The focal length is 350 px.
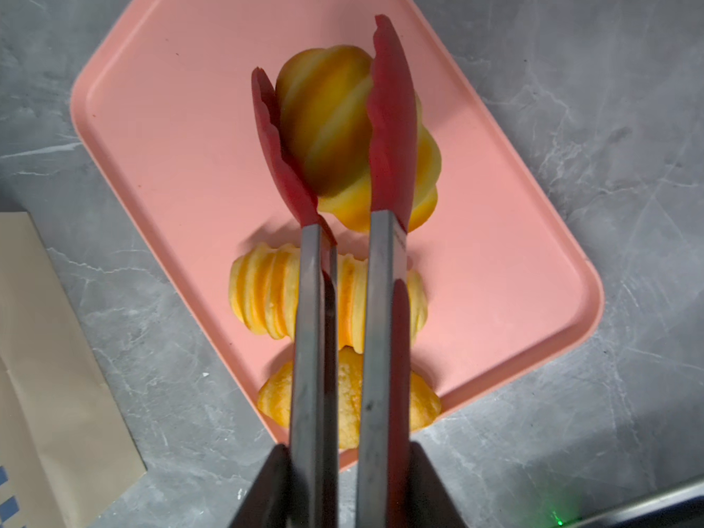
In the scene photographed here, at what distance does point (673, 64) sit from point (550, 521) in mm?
294

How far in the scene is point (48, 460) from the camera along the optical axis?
290 mm

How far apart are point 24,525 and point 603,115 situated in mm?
482

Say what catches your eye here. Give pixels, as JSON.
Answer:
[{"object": "twisted bun", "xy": [329, 117]}]

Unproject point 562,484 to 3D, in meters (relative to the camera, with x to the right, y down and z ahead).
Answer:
(0.150, 0.148, 0.259)

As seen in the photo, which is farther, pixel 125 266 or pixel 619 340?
pixel 125 266

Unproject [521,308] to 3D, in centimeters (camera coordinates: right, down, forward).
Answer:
(11.5, 2.8, 24.3)

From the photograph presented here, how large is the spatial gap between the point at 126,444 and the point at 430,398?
1.025ft

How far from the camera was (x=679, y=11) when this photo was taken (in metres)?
0.199

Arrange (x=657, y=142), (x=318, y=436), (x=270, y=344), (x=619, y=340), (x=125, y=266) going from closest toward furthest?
(x=318, y=436) < (x=657, y=142) < (x=619, y=340) < (x=270, y=344) < (x=125, y=266)

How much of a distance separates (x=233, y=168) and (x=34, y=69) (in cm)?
22.8

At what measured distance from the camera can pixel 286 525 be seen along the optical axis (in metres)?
0.079

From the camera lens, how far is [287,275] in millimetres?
245

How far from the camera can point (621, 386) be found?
238mm

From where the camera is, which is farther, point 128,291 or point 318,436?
point 128,291

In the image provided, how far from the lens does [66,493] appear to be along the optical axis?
29.4cm

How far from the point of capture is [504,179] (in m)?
0.232

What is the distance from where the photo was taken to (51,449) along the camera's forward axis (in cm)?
29.5
